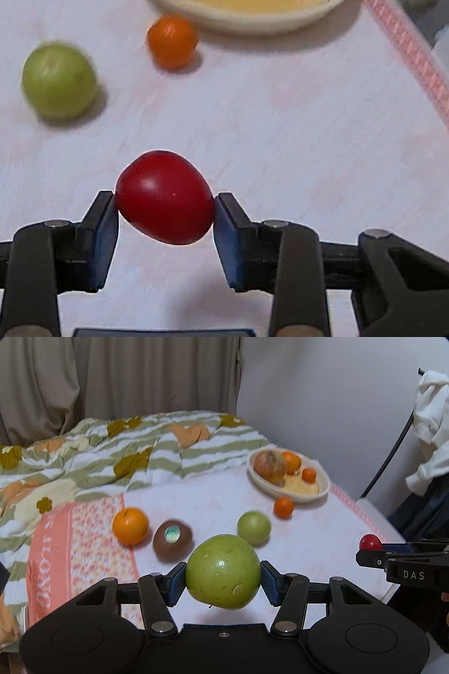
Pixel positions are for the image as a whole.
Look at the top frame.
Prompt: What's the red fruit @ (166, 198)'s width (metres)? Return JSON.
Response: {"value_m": 0.032}

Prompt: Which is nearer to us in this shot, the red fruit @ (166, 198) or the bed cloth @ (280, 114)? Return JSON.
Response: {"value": "red fruit"}

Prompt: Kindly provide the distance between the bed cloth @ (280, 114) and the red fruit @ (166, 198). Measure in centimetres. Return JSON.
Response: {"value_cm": 19.8}

